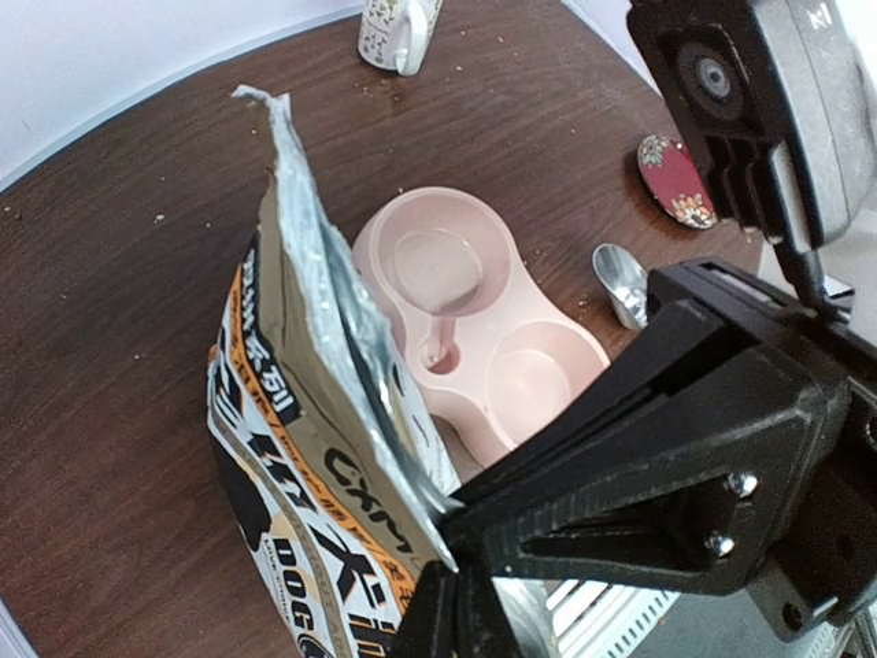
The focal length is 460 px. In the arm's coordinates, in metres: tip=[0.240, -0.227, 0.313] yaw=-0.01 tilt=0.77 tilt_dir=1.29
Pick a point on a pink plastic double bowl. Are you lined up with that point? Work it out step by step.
Pink plastic double bowl: at (488, 329)
Spot straight below the gripper: (363, 510)
Offset right in the picture ≈ 0.094 m
Offset up in the picture ≈ 0.154 m
Picture right, in the arm's axes = (cos(yaw), sin(yaw)) = (cos(-0.01), sin(-0.01)) = (1.000, -0.010)
Picture up, in the arm's axes = (-sin(yaw), cos(yaw)) = (0.010, 1.000)
Move = offset right × picture right + offset up × picture up = 0.094 × (1.000, -0.010) + 0.154 × (0.010, 1.000) = (0.096, 0.153) m
Target = tip + move = (0.240, -0.227) + (0.096, 0.153) = (0.336, -0.074) m
Distance to move = √(0.096² + 0.153²) = 0.181 m
Lined up (within 0.02 m)? 0.181 ≥ 0.02, so no
